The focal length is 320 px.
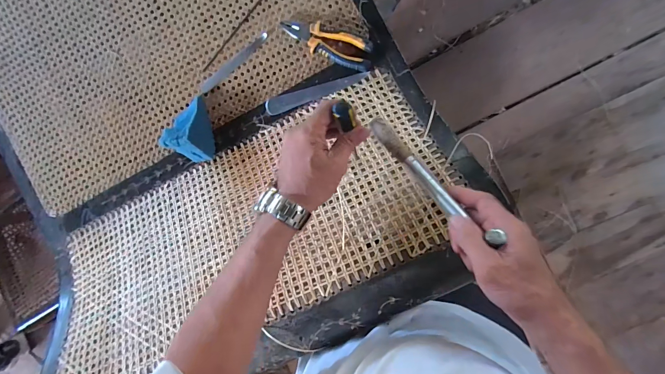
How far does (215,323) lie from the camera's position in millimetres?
308

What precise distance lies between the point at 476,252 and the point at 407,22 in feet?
3.876

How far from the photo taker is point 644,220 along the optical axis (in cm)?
108.2

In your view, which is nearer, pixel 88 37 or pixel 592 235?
pixel 88 37

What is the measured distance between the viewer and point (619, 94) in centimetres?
111.2

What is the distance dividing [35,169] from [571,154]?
1518 millimetres

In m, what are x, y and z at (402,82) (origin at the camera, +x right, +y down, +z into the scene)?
(0.116, -0.173, 0.526)

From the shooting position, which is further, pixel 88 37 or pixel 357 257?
pixel 88 37

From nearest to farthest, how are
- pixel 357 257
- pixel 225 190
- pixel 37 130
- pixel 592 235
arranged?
1. pixel 357 257
2. pixel 225 190
3. pixel 37 130
4. pixel 592 235

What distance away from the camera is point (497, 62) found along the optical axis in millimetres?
1208

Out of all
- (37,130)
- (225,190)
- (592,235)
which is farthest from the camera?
(592,235)

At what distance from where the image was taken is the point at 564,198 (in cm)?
114.4

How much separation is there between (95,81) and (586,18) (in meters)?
1.555

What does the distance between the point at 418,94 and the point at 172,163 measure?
1.481 feet

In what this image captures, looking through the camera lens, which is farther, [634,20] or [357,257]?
[634,20]

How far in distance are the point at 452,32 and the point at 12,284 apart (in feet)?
5.843

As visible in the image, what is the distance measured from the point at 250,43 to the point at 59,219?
497 millimetres

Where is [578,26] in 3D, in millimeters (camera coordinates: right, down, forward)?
(909, -594, 1172)

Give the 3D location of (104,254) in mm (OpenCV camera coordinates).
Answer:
(-420, 124, 583)

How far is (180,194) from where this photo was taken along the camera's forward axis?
22.30 inches

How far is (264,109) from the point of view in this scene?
0.562m

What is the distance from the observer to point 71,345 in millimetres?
520

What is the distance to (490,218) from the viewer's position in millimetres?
329
